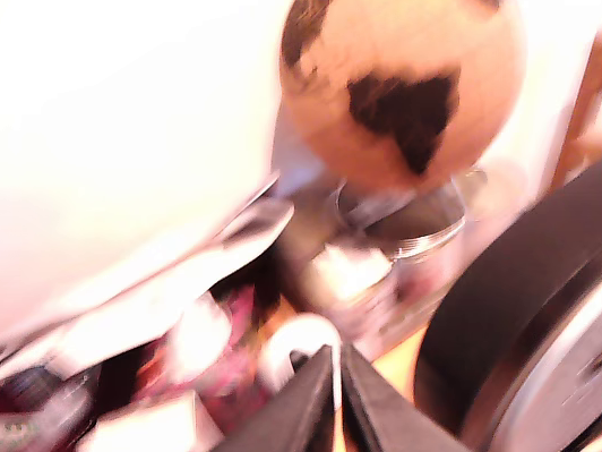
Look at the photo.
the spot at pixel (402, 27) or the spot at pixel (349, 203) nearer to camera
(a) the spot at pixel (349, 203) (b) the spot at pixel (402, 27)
(b) the spot at pixel (402, 27)
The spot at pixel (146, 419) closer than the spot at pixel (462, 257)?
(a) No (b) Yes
(b) Yes
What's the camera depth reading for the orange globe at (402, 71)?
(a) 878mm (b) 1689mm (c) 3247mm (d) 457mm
(d) 457mm
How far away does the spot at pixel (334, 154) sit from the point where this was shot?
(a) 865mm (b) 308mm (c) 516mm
(c) 516mm
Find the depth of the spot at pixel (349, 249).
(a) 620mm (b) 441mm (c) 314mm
(a) 620mm
